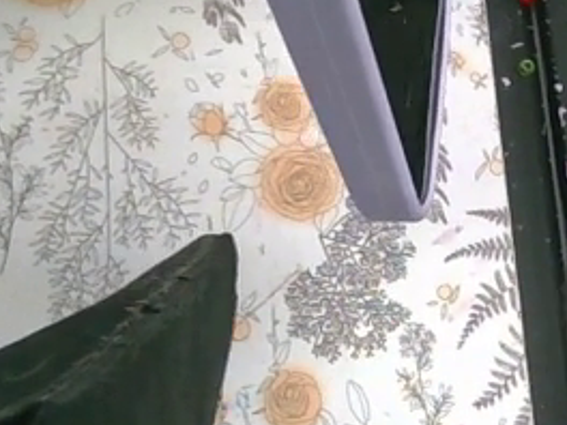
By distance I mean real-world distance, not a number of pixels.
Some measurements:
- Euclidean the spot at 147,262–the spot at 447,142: 163 mm.
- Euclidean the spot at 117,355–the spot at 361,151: 57 mm.
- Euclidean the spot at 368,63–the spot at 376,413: 302 mm.
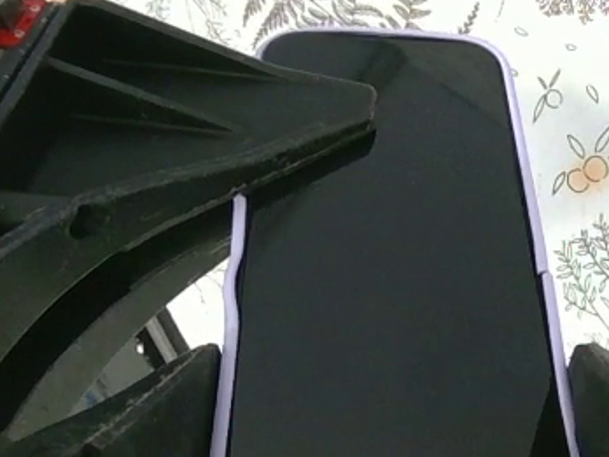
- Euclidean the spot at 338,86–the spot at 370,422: 92 mm.
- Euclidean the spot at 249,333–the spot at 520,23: 181 mm.
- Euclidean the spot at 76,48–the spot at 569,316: 192 mm.
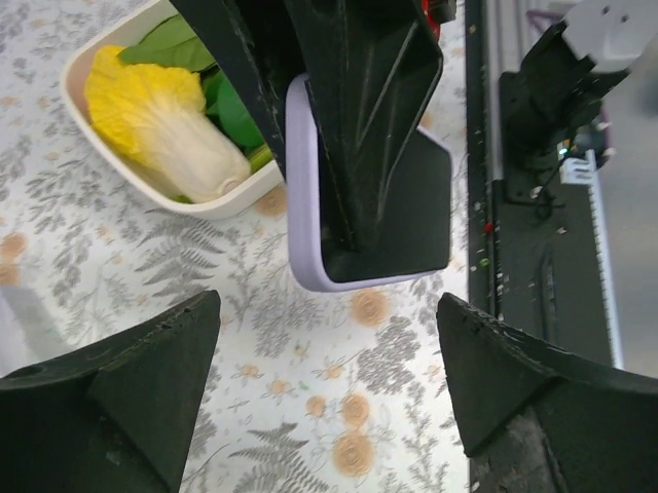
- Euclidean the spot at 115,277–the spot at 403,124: 407 mm.
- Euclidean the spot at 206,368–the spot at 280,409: 293 mm.
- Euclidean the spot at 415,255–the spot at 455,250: 289 mm.
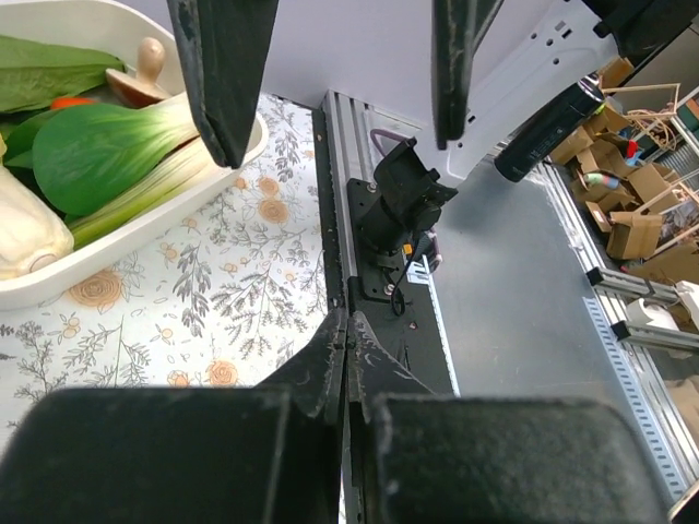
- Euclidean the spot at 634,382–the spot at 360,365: 761 mm.
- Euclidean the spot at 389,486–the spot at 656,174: 3687 mm.
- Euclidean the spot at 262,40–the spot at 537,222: 812 mm.
